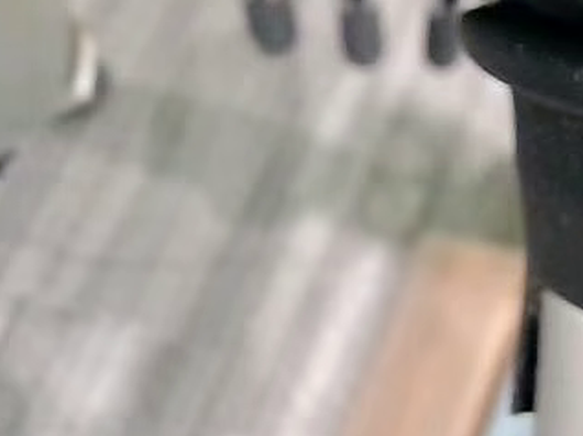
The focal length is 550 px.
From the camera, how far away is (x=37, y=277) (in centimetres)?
51.7

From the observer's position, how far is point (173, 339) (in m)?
0.56

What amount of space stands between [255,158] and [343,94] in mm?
118

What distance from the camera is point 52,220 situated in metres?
0.52

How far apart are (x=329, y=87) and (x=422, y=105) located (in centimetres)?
11.6

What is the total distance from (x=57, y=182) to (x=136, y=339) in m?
0.16

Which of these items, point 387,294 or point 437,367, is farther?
point 387,294

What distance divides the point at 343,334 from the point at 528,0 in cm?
57.4

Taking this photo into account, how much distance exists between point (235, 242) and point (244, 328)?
0.09 meters

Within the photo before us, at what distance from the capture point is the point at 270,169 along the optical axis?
571 millimetres

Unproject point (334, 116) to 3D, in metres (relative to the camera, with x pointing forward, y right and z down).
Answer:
(0.587, 0.047, -0.109)

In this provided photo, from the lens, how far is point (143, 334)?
54.9 centimetres

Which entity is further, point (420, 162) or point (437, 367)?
point (420, 162)

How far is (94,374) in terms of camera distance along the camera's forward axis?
0.54m

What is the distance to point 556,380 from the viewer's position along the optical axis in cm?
7.2

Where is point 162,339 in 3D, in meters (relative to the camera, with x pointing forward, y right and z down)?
(0.554, -0.115, 0.111)

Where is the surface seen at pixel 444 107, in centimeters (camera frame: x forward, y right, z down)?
(62.8, 18.1, -13.0)

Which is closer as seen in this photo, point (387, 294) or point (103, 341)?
point (103, 341)

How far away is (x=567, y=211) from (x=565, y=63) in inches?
0.73

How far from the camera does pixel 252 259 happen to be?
57.4 centimetres

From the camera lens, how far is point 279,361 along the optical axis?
593 millimetres
